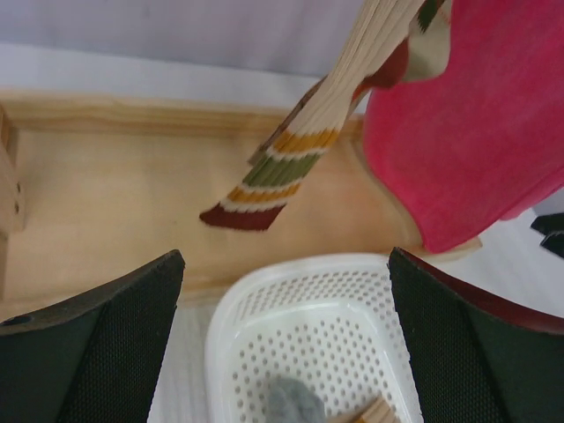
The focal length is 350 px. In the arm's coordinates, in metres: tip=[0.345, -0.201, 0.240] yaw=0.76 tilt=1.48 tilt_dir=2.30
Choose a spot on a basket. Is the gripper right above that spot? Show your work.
Basket: at (314, 321)
Where the gripper would land: (219, 337)
Gap right in the picture ≈ 0.116 m
Gap up in the picture ≈ 0.046 m
Picture right, in the arm's axes = (cos(yaw), sin(yaw)) = (cos(0.76), sin(0.76)) = (0.725, 0.689)
Picture up, in the arm's axes = (-sin(yaw), cos(yaw)) = (-0.689, 0.725)
Move = gap right × picture right + gap up × picture up = 0.116 × (0.725, 0.689) + 0.046 × (-0.689, 0.725) = (0.052, 0.113) m
New position = tip + move = (0.345, -0.201) + (0.052, 0.113) = (0.397, -0.088) m
Length of the move = √(0.052² + 0.113²) = 0.124 m
Lined up (within 0.02 m)? 0.124 ≥ 0.02, so no
